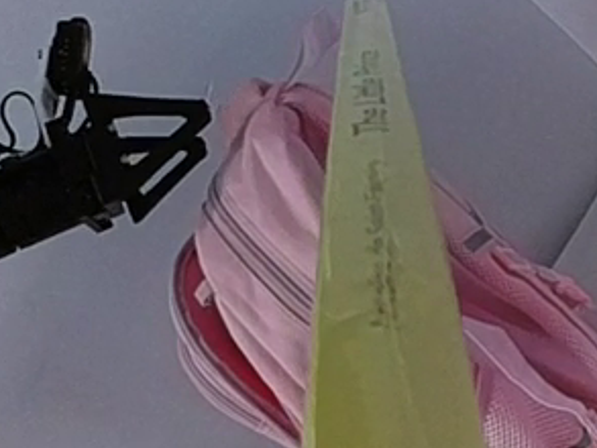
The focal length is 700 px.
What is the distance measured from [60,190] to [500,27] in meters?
0.63

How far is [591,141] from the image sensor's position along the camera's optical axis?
2.870 feet

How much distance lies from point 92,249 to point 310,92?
0.40m

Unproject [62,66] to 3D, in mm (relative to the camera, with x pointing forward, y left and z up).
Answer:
(458, 165, 105)

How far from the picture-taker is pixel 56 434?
0.75m

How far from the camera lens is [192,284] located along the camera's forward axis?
0.43 meters

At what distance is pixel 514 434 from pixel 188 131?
0.884ft

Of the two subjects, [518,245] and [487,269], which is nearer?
[487,269]

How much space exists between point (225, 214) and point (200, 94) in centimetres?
40.0

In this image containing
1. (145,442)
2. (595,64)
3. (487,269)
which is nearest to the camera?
(487,269)

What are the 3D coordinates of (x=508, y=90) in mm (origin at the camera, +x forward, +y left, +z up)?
(856, -266, 170)

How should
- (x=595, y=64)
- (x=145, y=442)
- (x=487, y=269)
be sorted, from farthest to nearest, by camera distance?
(x=595, y=64), (x=145, y=442), (x=487, y=269)

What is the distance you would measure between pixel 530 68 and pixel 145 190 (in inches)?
22.63

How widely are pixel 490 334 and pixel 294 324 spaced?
0.11 metres

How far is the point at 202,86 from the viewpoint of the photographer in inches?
31.12

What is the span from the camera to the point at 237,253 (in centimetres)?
41.2

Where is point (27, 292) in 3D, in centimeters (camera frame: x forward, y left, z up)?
(74.6, 30.3, -7.8)

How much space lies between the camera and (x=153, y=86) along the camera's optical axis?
0.78 metres

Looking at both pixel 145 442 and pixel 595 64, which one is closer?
pixel 145 442

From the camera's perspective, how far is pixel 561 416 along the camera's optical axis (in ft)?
1.23

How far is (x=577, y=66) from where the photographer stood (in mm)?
873

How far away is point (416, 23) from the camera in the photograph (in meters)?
0.84
